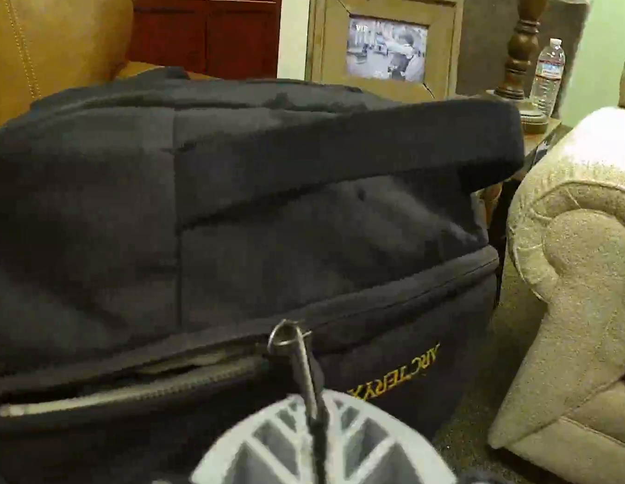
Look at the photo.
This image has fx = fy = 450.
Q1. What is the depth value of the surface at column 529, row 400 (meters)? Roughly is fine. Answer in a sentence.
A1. The surface at column 529, row 400 sits 0.76m from the camera.

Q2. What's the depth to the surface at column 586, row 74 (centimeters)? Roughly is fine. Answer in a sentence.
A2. The surface at column 586, row 74 has a depth from the camera of 377cm.

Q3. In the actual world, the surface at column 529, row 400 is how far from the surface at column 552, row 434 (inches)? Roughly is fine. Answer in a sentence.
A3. The distance of the surface at column 529, row 400 from the surface at column 552, row 434 is about 3in.

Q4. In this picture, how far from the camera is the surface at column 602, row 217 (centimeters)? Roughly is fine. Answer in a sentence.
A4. In this image, the depth of the surface at column 602, row 217 is roughly 60cm.

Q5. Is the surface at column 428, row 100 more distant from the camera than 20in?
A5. yes

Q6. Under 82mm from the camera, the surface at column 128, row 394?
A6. no

